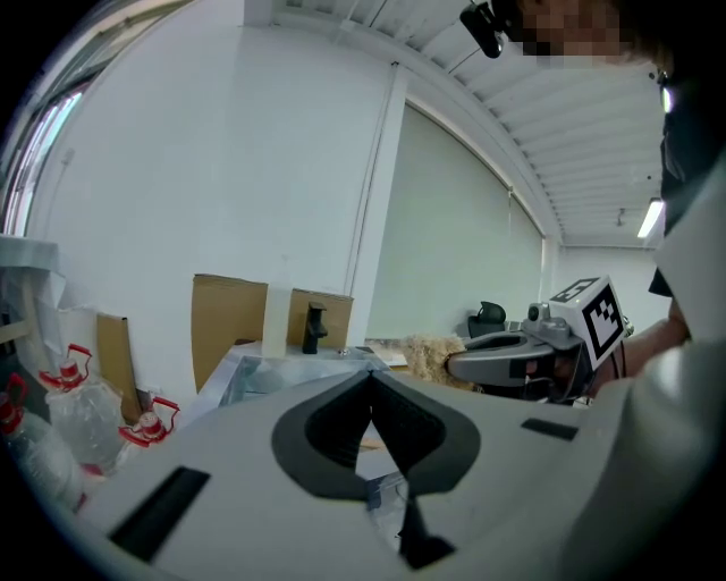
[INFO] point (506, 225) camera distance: 1624mm
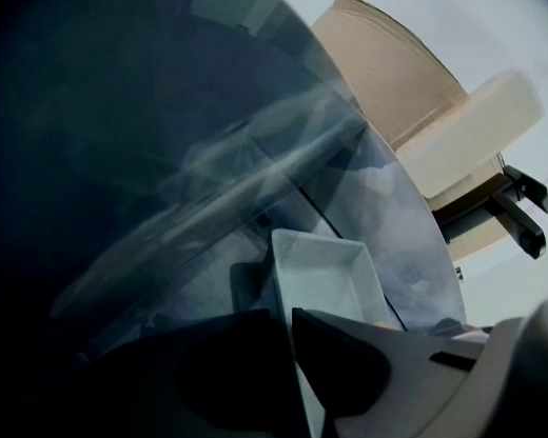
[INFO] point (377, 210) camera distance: 193mm
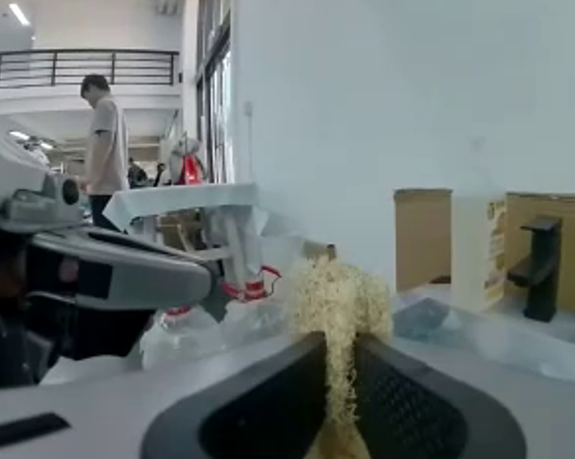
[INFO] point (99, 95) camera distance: 1711mm
